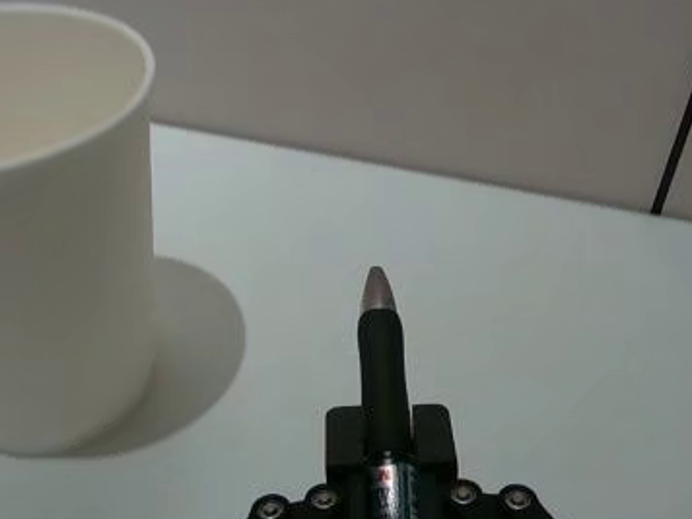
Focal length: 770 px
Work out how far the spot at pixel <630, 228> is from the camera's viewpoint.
0.335 m
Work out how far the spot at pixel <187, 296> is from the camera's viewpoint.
0.307 m
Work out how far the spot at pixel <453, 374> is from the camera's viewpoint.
0.282 m
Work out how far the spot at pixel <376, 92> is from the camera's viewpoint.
0.336 m
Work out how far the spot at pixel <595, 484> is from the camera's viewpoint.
0.252 m
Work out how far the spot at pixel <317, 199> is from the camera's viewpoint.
0.346 m
